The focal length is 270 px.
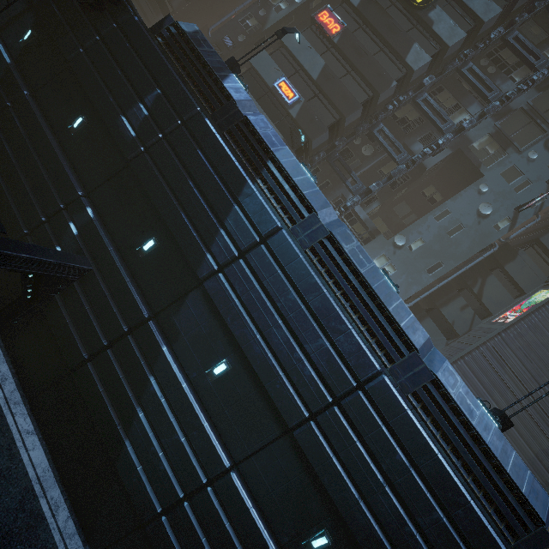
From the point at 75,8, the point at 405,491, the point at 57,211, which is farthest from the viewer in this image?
the point at 75,8

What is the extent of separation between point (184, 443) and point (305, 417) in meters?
4.30

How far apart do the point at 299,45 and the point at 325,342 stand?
23799mm

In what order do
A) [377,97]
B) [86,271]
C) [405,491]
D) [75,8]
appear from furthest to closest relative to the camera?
[377,97] → [75,8] → [86,271] → [405,491]

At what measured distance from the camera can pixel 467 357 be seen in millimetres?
18609

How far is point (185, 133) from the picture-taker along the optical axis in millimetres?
11000

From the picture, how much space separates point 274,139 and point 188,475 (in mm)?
12928

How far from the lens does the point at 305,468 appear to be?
9.04 metres

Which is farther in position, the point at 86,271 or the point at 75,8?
the point at 75,8

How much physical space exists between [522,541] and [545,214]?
31.8m

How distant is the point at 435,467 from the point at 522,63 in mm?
30903

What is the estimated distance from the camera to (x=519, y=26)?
2117 centimetres

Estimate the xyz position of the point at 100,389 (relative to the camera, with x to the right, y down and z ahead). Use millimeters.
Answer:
(-6412, 4227, 10133)

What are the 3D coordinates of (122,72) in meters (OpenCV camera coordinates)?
(-6.69, -8.87, 12.05)

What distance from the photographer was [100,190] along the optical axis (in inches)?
450

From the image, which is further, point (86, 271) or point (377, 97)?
point (377, 97)

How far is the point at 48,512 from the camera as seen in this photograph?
9227mm

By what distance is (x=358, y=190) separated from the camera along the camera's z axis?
67.8ft

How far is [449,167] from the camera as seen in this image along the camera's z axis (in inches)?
953

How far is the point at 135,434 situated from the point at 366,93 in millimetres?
25195

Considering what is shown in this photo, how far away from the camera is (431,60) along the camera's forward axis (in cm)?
2122

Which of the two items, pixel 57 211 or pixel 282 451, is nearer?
pixel 282 451

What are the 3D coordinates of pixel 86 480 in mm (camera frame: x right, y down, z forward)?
(-6827, 7480, 9953)
